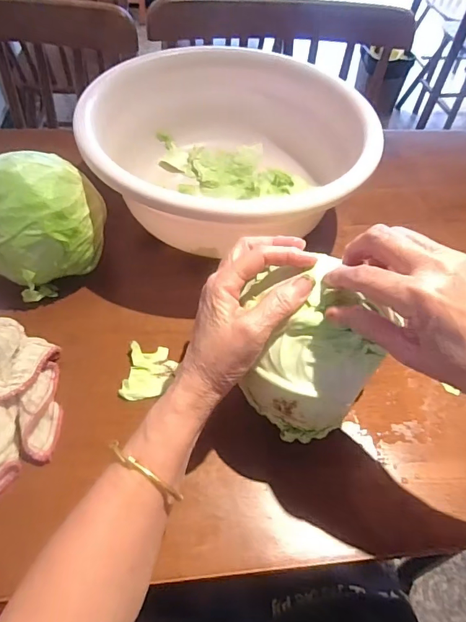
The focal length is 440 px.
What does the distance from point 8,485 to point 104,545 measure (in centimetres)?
12.0

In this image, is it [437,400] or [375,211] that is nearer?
[437,400]

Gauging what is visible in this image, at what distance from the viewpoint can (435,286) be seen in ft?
0.828

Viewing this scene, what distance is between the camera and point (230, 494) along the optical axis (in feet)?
1.220

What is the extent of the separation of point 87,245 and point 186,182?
0.679 feet

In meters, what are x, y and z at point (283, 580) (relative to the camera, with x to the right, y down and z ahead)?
(0.059, 0.313, 0.543)

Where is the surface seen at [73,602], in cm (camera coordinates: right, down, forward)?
(-9.5, 17.2, 27.8)

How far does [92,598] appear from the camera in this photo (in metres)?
0.283

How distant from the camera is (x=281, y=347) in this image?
0.326m

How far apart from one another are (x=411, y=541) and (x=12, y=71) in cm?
85.7

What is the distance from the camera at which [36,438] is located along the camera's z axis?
1.249 feet

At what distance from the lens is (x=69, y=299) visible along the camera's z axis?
1.525 feet

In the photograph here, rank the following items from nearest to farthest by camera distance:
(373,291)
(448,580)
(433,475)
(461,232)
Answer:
(373,291), (433,475), (461,232), (448,580)

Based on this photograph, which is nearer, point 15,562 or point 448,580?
point 15,562

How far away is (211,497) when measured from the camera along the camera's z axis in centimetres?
36.9

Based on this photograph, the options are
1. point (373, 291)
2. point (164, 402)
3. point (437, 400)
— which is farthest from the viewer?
point (437, 400)

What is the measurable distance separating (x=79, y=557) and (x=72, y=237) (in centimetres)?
27.4

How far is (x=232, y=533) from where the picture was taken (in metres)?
0.360

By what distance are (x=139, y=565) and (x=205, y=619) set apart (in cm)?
27.8

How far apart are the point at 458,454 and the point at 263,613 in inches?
11.86

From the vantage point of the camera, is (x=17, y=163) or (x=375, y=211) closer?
(x=17, y=163)

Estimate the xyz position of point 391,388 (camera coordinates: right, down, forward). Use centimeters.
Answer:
(15.5, 7.4, 44.0)

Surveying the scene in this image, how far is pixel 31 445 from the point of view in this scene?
0.374 m
